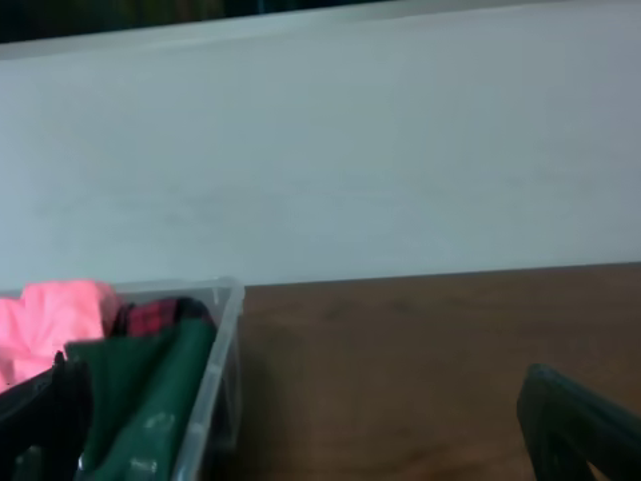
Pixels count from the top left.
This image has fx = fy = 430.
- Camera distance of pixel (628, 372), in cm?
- Close to 45.4 centimetres.
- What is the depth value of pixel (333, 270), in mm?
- 668 millimetres, roughly.
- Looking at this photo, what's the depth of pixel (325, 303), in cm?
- I'd estimate 61.7 centimetres.
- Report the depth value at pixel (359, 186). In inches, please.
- The camera is 24.2 inches from pixel (359, 186).
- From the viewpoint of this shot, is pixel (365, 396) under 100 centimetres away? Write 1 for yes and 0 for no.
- 1
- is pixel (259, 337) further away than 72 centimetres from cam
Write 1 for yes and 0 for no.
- 0
